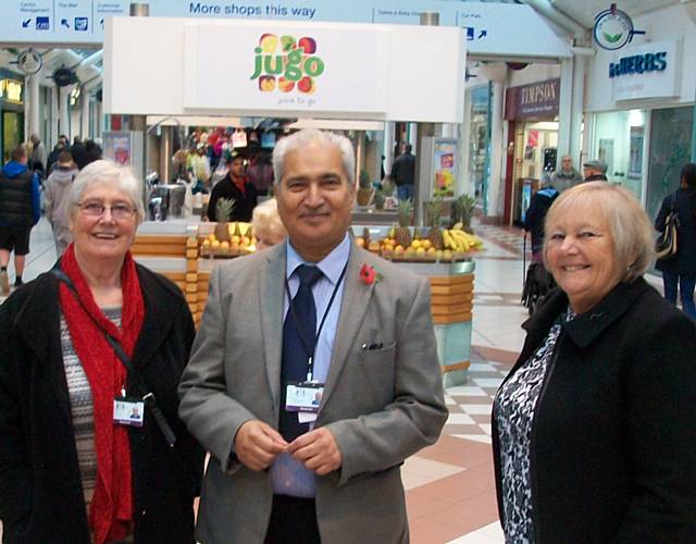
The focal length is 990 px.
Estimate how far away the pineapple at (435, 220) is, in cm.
729.7
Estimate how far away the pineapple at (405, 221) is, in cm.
728.9
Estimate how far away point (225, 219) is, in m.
7.234
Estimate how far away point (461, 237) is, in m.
7.227
